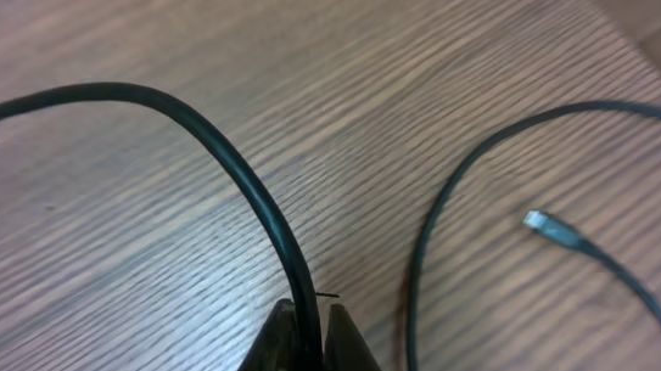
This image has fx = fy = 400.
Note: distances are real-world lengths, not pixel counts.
Distance (the spot at (x=196, y=352), the spot at (x=431, y=85)) ... 0.181 metres
point-to-point distance the spot at (x=95, y=124)–the spot at (x=4, y=93) ... 0.052 metres
estimated 3D distance, the spot at (x=426, y=67) to the spot at (x=257, y=93) ... 0.095 metres
closer one (the spot at (x=426, y=67), the spot at (x=196, y=352)) ... The spot at (x=196, y=352)
camera-to-spot at (x=257, y=93) distance ... 0.210 metres
the spot at (x=4, y=93) depth (from camera) ... 0.199 metres
the spot at (x=438, y=12) camera depth ... 0.230 metres
depth reading for the spot at (x=95, y=124) ... 0.200 metres
